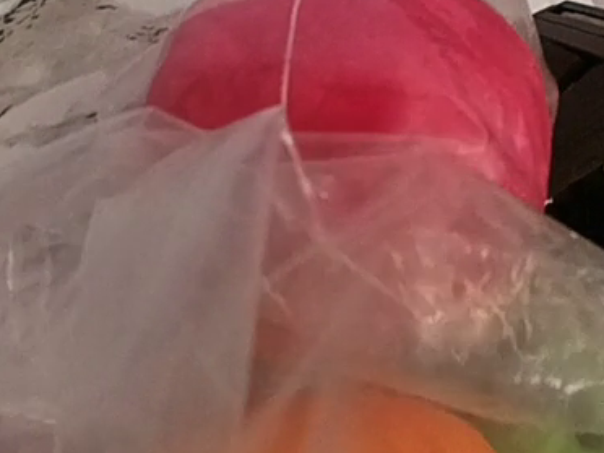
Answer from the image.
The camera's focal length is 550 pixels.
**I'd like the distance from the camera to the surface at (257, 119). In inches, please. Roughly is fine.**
About 3in

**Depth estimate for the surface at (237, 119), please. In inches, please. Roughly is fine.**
About 3in

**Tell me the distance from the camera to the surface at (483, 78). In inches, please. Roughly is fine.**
About 3in

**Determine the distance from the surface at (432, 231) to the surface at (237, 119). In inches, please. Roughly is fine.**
About 1in

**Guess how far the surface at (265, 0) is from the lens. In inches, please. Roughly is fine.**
About 3in

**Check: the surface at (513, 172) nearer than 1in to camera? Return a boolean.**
False

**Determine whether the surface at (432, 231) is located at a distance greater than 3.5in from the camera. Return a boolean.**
False

